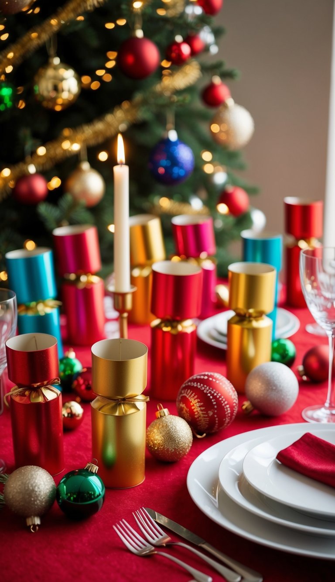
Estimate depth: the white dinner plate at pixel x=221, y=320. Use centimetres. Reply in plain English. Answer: From where the picture was taken, the white dinner plate at pixel x=221, y=320 is about 160.1cm away.
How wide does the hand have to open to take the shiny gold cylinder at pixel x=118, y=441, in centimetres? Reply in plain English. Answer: Width-wise, the shiny gold cylinder at pixel x=118, y=441 comes in at 6.5cm.
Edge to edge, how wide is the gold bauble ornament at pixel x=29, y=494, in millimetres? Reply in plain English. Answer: The gold bauble ornament at pixel x=29, y=494 measures 61mm across.
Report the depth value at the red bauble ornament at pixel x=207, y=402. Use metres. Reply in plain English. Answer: The range from the camera to the red bauble ornament at pixel x=207, y=402 is 1.220m.
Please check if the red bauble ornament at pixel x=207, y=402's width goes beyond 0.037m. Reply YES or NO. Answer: YES
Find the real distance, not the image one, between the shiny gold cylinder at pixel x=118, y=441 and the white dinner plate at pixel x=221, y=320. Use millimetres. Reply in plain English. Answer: The shiny gold cylinder at pixel x=118, y=441 and the white dinner plate at pixel x=221, y=320 are 529mm apart.
